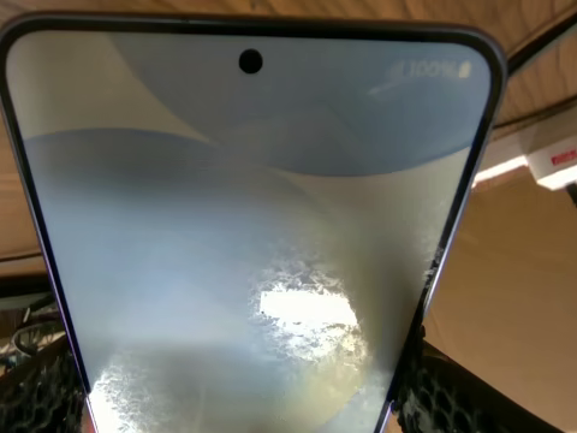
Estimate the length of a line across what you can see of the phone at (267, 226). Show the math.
Real span ≈ 7.4 cm
Edge pixels: (35, 222), (454, 230)
Span in pixels = sqrt((454 - 35)^2 + (230 - 222)^2) = 419 px
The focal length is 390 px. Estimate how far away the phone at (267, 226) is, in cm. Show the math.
Depth = focal length * real span / span in pixels = 390 * 7.4 / 419 = 6.9 cm
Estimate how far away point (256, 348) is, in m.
0.08
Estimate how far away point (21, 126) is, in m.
0.06
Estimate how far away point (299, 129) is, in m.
0.06
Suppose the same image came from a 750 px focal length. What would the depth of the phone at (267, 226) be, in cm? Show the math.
Depth = focal length * real span / span in pixels = 750 * 7.4 / 419 = 13.2 cm
